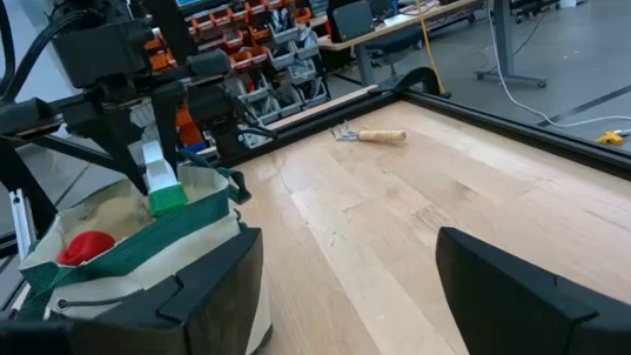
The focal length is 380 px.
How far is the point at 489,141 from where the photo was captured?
52.4cm

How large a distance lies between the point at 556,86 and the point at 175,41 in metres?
2.903

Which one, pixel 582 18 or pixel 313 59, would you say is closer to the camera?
pixel 313 59

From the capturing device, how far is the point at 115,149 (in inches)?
12.24

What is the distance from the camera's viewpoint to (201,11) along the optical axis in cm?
219.0

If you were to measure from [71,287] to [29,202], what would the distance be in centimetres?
54.5

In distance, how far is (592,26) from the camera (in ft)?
11.850

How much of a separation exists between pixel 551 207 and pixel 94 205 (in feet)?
1.473

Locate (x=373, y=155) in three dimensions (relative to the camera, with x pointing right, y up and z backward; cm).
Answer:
(9.1, 3.4, -59.9)

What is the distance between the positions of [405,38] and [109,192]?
3132 millimetres

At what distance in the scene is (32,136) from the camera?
29.0cm

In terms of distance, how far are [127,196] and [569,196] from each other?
1.464ft

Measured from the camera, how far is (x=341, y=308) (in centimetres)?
34.0

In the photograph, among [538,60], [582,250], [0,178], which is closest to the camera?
[582,250]

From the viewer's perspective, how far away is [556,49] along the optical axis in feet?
10.982

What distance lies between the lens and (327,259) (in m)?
0.408

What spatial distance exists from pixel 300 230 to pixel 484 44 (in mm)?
4420

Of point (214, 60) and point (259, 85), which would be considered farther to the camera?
point (259, 85)

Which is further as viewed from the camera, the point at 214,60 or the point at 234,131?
the point at 234,131

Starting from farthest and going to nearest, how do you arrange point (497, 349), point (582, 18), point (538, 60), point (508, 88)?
1. point (582, 18)
2. point (538, 60)
3. point (508, 88)
4. point (497, 349)

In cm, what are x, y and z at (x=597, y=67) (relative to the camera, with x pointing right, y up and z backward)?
(207.2, 80.7, -277.4)

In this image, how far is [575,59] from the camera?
3036mm

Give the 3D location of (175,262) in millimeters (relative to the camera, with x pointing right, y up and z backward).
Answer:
(-95, -58, -256)
